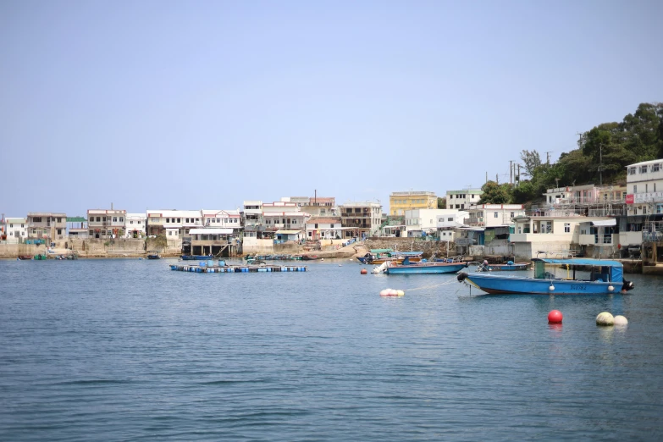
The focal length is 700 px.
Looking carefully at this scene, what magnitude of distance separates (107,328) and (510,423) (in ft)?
72.5

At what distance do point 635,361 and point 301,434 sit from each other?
46.6 feet

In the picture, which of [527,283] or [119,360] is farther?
[527,283]

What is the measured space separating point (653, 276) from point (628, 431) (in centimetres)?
4819

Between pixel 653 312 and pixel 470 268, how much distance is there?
39.8 meters

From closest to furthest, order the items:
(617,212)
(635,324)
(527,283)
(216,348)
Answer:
(216,348) < (635,324) < (527,283) < (617,212)

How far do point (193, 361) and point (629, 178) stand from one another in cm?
6204

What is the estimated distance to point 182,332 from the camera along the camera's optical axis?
106ft

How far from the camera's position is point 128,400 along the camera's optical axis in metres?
19.9

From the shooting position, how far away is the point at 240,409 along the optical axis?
19.0 m

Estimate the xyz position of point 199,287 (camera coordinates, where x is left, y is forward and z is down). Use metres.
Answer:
(11.36, 59.78, 5.71)

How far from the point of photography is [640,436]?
663 inches

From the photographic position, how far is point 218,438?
16.7 m

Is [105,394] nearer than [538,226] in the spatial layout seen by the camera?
Yes

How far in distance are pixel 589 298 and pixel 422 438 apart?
32685 mm

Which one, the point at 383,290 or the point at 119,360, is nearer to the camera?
the point at 119,360

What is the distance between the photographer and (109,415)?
18547 millimetres

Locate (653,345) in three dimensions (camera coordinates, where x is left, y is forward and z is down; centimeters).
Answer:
(-1296, 2802, 503)

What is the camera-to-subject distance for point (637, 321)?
34.7 metres

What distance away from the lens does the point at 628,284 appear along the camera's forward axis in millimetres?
45688

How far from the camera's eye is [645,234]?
64.3 meters

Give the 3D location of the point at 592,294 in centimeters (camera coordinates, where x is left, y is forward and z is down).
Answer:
(-1750, 4666, 491)

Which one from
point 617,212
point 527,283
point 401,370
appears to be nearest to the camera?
point 401,370
